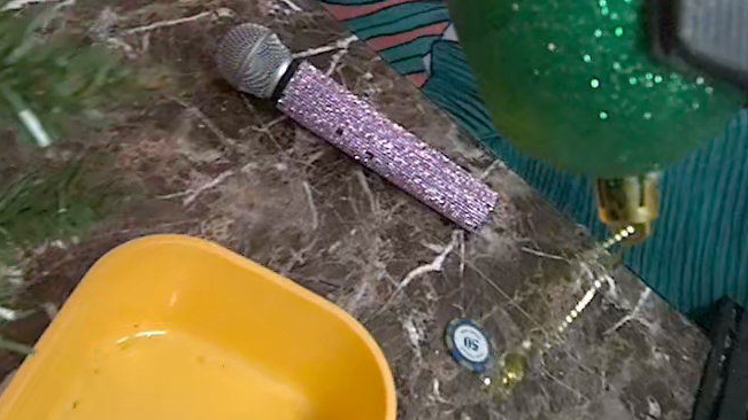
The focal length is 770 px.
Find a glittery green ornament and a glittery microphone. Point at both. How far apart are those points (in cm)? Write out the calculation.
Glittery green ornament: pixel (590, 106), depth ~ 11.9 cm
Glittery microphone: pixel (260, 68), depth ~ 58.0 cm
Gap across the image ~ 15.6 cm
Depth gap = 58.0 - 11.9 = 46.1 cm
Straight-line distance = sqrt(gap across the image**2 + depth gap**2) = sqrt(15.6**2 + 46.1**2) = 48.7 cm
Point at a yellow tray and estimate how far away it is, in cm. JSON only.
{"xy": [199, 402], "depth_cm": 40.6}
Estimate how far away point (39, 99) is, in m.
0.171
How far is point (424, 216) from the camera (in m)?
0.602
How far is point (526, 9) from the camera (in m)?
0.119
